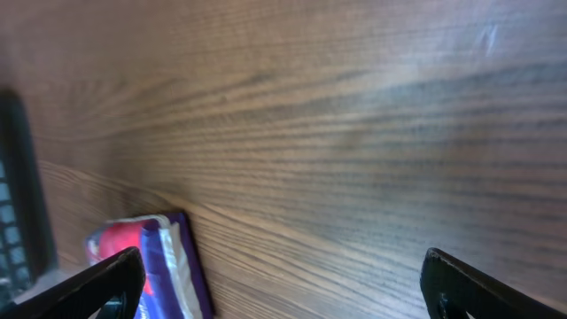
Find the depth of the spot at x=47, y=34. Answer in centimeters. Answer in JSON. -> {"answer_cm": 37.8}
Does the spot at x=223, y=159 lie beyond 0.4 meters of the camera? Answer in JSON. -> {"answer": false}
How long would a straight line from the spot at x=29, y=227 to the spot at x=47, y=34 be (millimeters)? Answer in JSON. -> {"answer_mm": 317}
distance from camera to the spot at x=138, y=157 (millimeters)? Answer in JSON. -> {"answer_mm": 321}
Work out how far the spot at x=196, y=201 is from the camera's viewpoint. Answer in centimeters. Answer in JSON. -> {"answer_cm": 28.5}
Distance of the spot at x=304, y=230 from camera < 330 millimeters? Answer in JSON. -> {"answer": true}
